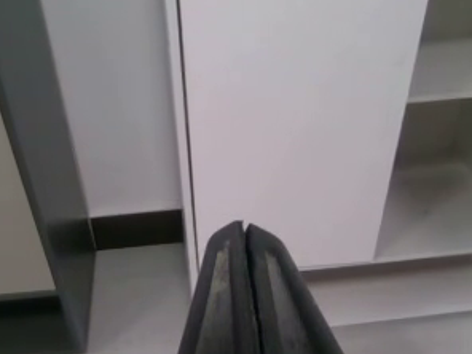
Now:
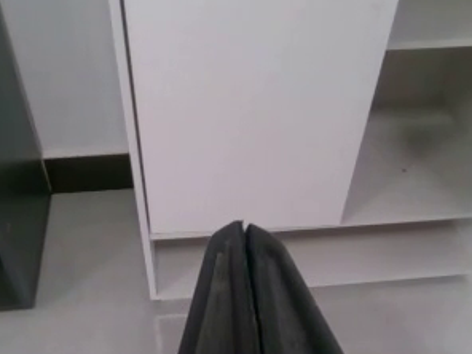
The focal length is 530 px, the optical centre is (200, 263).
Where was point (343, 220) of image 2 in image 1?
[375, 256]
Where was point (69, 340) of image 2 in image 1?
out of view
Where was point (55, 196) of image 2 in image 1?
[99, 253]
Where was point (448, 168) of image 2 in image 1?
[468, 208]
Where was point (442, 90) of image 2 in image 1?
[454, 141]
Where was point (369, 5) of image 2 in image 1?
[391, 63]
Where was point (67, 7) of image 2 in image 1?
[118, 81]
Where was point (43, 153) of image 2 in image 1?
[90, 213]
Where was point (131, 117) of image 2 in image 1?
[186, 166]
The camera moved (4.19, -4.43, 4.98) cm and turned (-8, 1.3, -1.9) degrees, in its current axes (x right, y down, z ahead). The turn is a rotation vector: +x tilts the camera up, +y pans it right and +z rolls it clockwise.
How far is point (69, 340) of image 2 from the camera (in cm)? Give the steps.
In image 1: out of view, so can't triangulate
Estimated depth ≈ 68.9 cm
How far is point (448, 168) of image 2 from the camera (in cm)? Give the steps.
In image 1: (468, 208)
Lens distortion: small
With the camera's turn undone = (468, 208) rotated by (8, -1.3, 1.9) degrees = (462, 142)
Shift in y = 142 - 168 = -26 px
Pixels from centre = 142 - 263 = -121 px
Depth = (focal length * move down - pixels from centre * move ahead) / shift = (530 * (-4.43) - (-121) * 4.98) / (-26) = (-2347.9 - (-602.58)) / (-26) = -1745.32 / (-26) = 67.1 cm
